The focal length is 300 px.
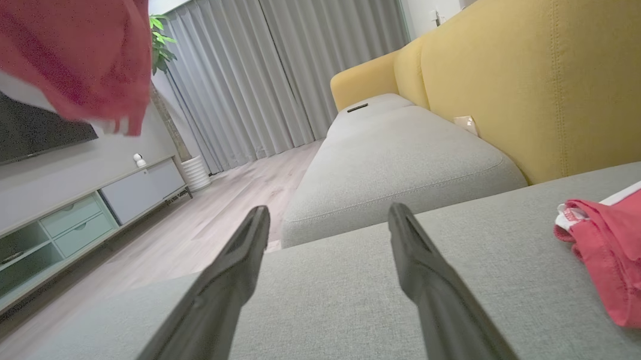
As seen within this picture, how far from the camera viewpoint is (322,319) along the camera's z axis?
0.284 meters

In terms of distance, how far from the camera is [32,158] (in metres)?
2.126

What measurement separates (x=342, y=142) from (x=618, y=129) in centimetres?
80.5

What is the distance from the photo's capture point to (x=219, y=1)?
3.512 m

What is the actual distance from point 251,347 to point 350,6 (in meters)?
3.759

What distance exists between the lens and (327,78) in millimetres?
3643

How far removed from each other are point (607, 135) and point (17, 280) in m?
2.635

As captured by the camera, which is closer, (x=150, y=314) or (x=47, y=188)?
(x=150, y=314)

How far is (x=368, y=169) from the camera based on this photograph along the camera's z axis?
2.464 ft

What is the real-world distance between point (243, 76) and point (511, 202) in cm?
381.9

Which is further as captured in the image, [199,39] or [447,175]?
[199,39]

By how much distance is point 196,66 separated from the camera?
12.435 feet

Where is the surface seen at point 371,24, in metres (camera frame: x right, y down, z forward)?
(0.581, -1.775, 3.395)

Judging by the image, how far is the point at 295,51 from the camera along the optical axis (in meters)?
3.585

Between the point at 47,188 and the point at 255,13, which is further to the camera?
the point at 255,13

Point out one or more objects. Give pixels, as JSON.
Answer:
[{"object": "garment", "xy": [60, 28]}]

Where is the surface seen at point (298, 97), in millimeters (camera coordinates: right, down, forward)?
(-278, -1041, 3761)

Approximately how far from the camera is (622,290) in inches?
7.23
